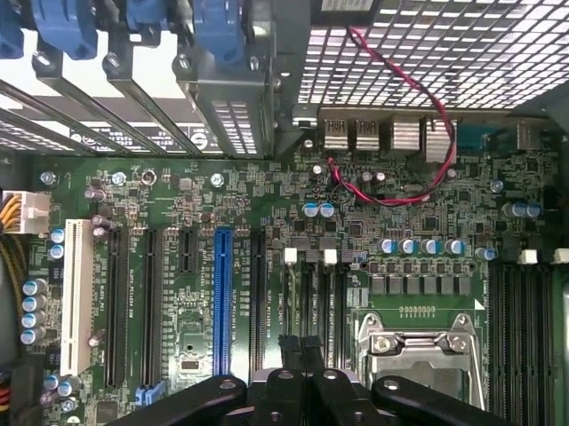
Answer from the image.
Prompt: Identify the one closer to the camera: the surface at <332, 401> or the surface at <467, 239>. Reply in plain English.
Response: Comparing how far the surface at <332, 401> and the surface at <467, 239> are from the camera, the nearer is the surface at <332, 401>.

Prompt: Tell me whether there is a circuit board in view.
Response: Yes, a large circuit board fills much of the view.

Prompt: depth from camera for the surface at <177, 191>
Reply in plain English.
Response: Along the camera's viewing axis, the surface at <177, 191> is 209 millimetres out.

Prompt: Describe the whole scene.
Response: The photo looks into an open computer case with a motherboard covered in slots, capacitors and a metal processor socket. Perforated metal panels and slot brackets run along the top, and a twisted pair of wires loops down over the board. A black gripper reaches in from the bottom edge.

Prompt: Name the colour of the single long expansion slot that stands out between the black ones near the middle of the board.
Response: That long expansion slot is blue.

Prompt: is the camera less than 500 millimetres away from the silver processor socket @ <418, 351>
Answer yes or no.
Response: yes

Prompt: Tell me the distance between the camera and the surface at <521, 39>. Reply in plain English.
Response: The estimated depth of the surface at <521, 39> from the camera is 112 millimetres.

